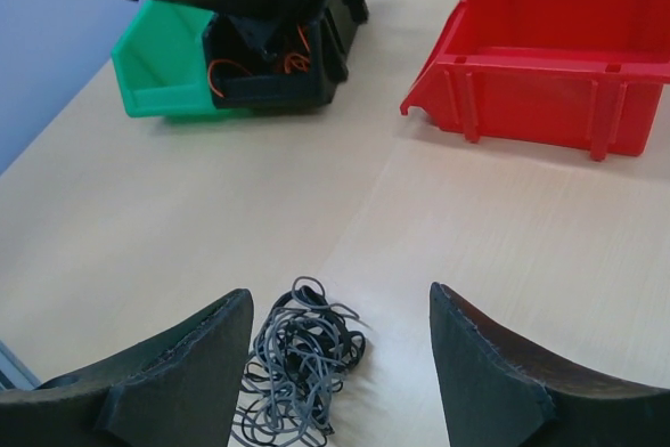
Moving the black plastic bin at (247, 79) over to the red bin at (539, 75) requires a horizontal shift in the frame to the right.
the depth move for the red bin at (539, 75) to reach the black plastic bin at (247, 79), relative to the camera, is farther
